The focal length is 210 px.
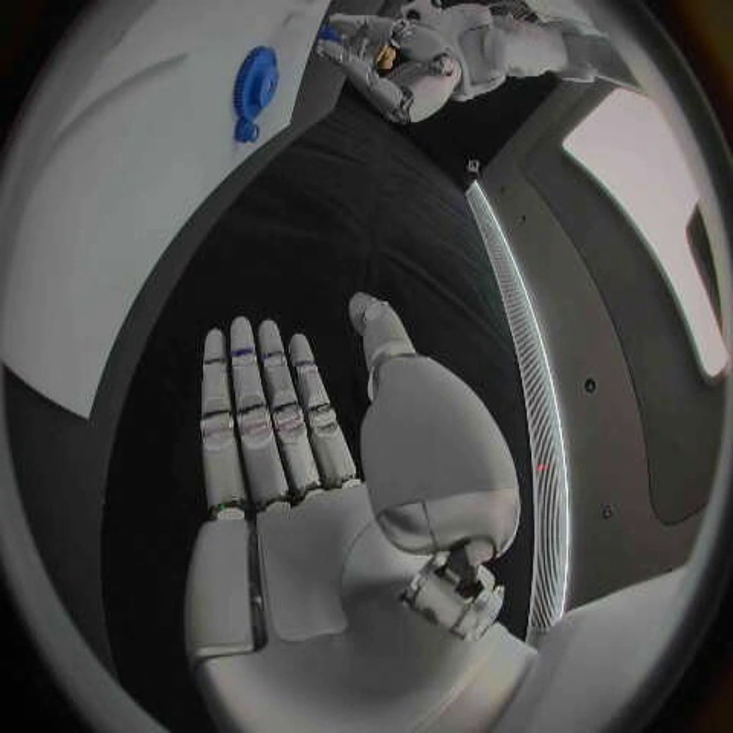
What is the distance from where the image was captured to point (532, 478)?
108.2 centimetres

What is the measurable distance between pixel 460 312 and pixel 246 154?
1.28 m

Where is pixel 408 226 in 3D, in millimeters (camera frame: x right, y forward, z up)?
(313, 1217, 727)

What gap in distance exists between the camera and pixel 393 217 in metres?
1.17

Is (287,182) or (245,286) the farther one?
(287,182)

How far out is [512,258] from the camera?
5.975 ft

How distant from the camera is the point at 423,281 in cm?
110.7

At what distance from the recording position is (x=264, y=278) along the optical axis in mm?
671

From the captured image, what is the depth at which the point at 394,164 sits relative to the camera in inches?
57.82

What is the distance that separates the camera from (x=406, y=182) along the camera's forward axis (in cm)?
144.6

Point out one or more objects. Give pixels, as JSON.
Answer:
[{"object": "gear", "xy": [252, 84]}]

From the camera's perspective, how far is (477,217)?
6.874 feet

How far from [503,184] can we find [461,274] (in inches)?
75.99

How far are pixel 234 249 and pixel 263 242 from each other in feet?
0.39

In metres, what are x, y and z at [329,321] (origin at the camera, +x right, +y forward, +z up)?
(-0.114, 0.738, 0.129)

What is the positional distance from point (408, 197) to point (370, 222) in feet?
1.94

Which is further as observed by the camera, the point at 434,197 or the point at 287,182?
the point at 434,197

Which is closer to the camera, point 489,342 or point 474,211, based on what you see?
point 489,342
